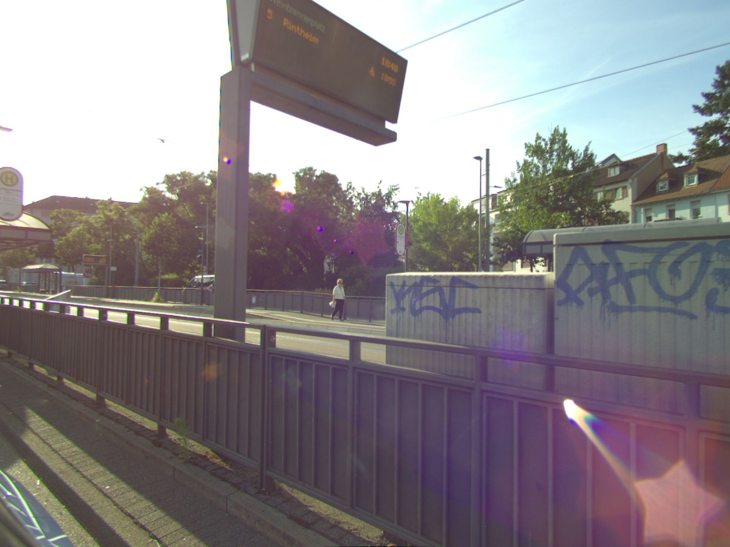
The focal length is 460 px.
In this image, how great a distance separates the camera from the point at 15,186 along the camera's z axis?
10523mm

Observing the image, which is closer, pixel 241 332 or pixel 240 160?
pixel 240 160

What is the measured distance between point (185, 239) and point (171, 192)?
8.13 metres

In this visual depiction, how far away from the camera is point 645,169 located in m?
47.0

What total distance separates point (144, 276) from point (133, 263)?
110 inches

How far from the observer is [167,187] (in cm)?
4666

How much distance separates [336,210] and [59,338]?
106 ft

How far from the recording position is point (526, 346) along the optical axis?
10.7 m

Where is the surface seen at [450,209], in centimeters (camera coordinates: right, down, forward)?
(589, -427, 3111)

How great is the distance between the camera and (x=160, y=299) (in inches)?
1217

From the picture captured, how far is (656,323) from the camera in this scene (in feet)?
36.9

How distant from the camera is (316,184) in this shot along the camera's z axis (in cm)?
3703

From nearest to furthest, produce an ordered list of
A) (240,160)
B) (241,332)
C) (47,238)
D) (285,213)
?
1. (240,160)
2. (47,238)
3. (241,332)
4. (285,213)

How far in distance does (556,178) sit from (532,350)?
36075mm

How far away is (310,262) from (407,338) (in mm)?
28991

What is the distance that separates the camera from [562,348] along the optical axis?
10.1 m

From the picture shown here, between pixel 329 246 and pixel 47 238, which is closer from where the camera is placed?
pixel 47 238

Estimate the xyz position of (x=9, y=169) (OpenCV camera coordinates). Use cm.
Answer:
(-795, -227, 1049)

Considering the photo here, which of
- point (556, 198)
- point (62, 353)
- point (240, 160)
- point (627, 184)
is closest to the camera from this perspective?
point (240, 160)

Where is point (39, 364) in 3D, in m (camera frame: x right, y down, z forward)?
(-4.23, 1.16, 6.09)

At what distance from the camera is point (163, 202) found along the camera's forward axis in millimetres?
48786

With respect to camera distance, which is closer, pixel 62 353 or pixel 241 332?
pixel 62 353

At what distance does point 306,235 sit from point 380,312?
71.7 feet
